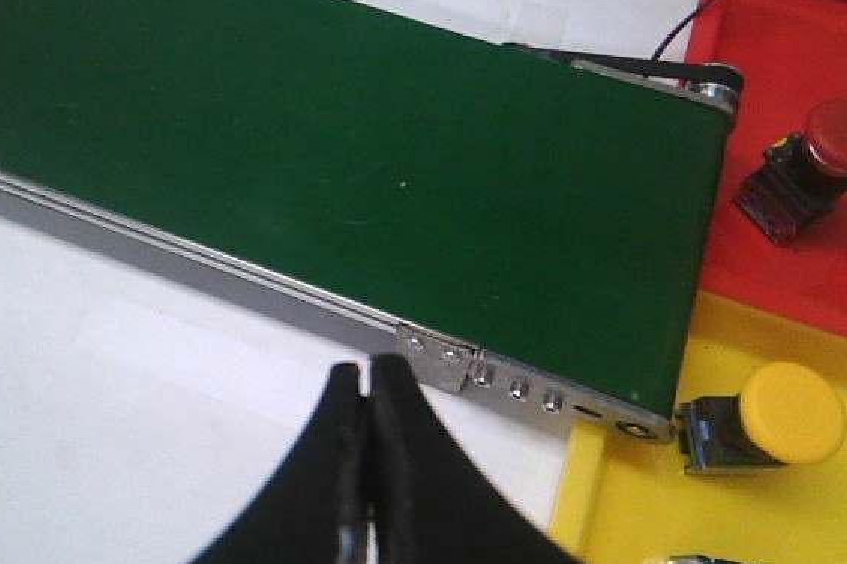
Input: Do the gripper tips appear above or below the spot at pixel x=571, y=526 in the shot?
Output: above
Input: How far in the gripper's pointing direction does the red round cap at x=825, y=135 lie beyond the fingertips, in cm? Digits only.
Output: 21.5
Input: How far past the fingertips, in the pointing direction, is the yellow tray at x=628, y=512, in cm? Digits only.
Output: 16.2
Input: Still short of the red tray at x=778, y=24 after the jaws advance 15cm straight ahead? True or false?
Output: true
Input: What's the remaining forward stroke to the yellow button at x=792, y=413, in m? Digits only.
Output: 0.129
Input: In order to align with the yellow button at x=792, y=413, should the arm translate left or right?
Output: right
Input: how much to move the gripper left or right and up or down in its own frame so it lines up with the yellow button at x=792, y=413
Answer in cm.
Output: 15.5 right, 9.2 down
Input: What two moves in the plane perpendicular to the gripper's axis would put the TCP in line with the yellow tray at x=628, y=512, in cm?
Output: 11.6 right, 16.7 down
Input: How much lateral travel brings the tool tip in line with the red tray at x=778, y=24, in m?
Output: 0.250 right
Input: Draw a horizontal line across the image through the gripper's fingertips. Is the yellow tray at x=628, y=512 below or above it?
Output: below
